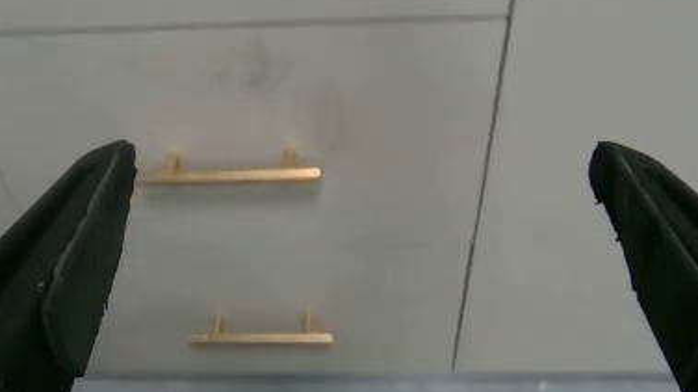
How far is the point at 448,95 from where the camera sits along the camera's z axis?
1.505 ft

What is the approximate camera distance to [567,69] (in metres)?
0.45

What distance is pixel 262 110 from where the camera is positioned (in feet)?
1.51

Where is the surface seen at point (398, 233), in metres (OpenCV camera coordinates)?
(0.046, 0.034, 0.575)

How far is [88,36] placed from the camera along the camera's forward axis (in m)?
0.40

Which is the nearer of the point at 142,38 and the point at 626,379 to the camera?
the point at 142,38

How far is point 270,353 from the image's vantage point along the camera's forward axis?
73.8 centimetres

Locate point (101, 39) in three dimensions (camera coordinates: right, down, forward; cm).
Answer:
(-17.1, -10.8, 40.7)

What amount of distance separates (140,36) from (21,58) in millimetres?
88

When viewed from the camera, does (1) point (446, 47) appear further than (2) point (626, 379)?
No

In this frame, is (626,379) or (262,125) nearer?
(262,125)

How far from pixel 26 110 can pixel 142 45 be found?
114 mm

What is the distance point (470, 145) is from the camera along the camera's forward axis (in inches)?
19.54

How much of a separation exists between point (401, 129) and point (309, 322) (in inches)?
11.33

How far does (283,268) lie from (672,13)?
0.40 metres

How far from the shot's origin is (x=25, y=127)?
1.498ft

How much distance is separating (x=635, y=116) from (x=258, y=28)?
299 mm

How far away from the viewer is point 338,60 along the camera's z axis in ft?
1.41

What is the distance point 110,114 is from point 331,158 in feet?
0.58

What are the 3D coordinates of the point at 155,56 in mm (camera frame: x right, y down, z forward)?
(-137, -99, 418)

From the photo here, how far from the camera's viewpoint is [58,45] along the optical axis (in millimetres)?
407
